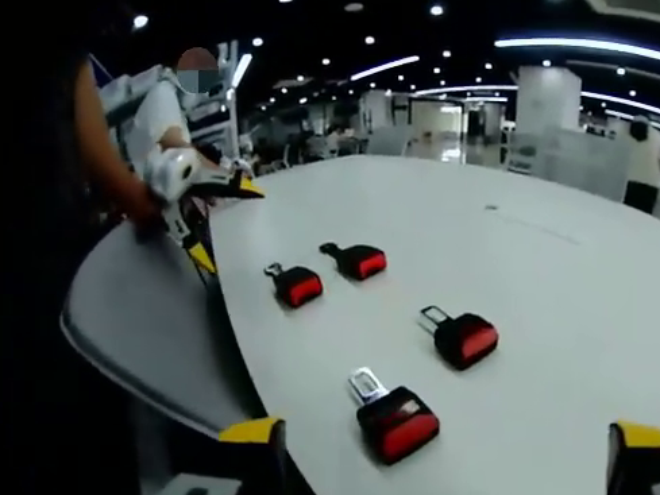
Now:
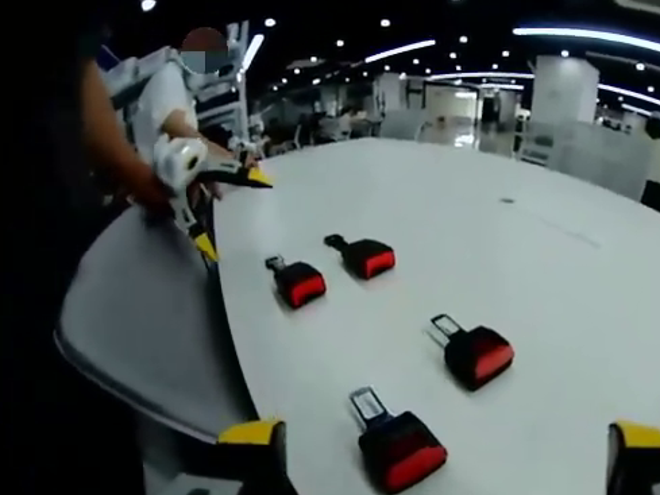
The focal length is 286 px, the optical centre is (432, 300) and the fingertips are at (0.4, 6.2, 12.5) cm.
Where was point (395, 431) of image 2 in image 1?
[390, 404]
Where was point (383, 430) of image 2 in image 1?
[379, 404]
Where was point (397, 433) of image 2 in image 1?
[392, 405]
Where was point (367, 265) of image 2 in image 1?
[361, 266]
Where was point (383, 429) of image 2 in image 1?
[379, 403]
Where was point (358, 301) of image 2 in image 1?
[353, 300]
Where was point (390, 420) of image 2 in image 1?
[385, 394]
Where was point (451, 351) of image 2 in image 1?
[440, 337]
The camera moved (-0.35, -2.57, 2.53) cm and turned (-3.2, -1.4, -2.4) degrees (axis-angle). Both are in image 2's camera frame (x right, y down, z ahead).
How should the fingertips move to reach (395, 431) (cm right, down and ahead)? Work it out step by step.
In image 1: (390, 404)
Lens distortion: too large to triangulate
Depth ≈ 18.0 cm
Right of the camera ≈ -2.6 cm
Down from the camera ≈ 9.0 cm
From the fingertips = (right, down, depth) - fingertips = (-2.6, 9.0, 18.0) - (0.4, 6.2, 12.5) = (-3.0, 2.8, 5.5) cm
Between the fingers? no
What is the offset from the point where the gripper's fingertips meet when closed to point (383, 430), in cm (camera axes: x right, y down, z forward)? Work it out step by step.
In image 1: (379, 404)
Lens distortion: too large to triangulate
Depth ≈ 18.1 cm
Right of the camera ≈ -3.3 cm
Down from the camera ≈ 9.0 cm
From the fingertips = (right, down, depth) - fingertips = (-3.3, 9.0, 18.1) - (0.4, 6.2, 12.5) = (-3.7, 2.8, 5.6) cm
Between the fingers? no
